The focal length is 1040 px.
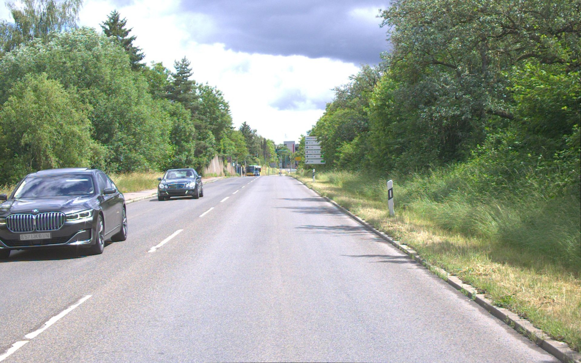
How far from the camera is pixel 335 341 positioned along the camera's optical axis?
29.7 feet

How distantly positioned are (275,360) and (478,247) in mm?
9848

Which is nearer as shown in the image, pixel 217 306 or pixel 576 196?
pixel 217 306

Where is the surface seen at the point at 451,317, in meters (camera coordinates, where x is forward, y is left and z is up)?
(10.50, -1.64, -1.40)

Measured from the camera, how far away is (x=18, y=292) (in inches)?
517

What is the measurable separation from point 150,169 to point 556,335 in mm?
64918

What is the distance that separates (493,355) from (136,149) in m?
63.5

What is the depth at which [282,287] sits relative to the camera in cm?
1284

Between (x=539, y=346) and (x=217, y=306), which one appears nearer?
(x=539, y=346)

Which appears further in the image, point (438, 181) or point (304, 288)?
point (438, 181)

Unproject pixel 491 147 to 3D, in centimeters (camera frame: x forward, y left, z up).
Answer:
(4230, -828, 122)

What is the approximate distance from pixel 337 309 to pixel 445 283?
2.71m

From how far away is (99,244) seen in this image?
18.0m

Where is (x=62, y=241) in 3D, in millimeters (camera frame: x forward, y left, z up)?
(17769, 3874, -1079)

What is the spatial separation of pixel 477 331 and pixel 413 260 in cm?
677

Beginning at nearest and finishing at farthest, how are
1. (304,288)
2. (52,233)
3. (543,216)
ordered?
1. (304,288)
2. (52,233)
3. (543,216)

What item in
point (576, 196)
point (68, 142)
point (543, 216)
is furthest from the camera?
point (68, 142)

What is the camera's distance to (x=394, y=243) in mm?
20011

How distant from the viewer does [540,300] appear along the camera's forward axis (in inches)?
419

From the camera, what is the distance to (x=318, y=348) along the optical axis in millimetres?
8588

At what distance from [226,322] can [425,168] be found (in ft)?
125

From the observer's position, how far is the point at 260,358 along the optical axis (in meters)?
8.17

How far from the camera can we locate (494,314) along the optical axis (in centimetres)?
1081
